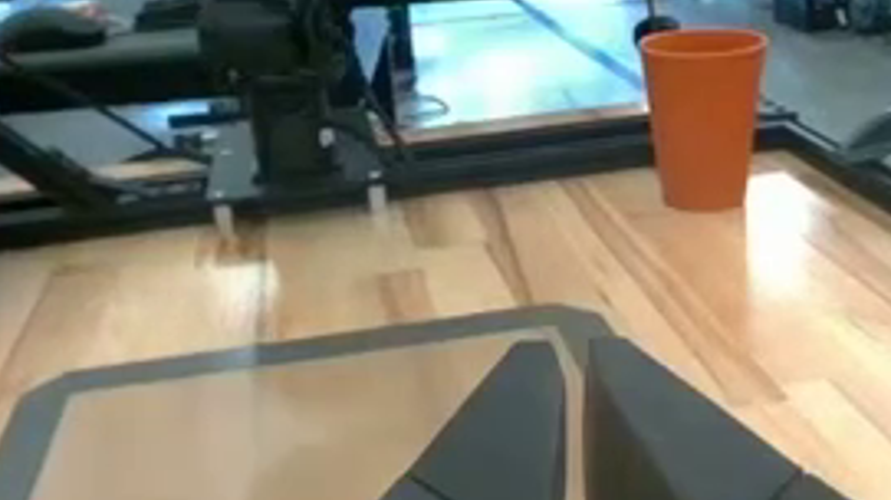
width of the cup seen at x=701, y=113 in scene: 69mm
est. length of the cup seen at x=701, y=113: 125mm
